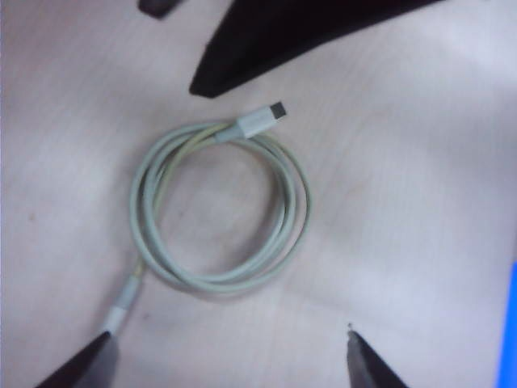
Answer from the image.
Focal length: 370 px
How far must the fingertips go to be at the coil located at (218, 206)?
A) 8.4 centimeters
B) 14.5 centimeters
A
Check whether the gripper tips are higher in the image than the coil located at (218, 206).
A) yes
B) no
B
